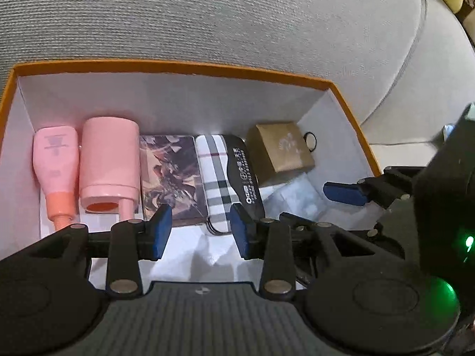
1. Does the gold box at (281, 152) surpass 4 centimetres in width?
yes
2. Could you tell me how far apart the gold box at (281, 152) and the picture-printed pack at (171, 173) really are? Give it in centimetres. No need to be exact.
11
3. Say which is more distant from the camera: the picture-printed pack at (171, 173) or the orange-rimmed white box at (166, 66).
picture-printed pack
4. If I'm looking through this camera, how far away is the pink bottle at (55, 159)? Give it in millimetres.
201
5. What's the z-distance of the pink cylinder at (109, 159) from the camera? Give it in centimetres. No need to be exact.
20
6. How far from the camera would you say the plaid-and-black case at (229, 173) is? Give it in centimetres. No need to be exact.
26
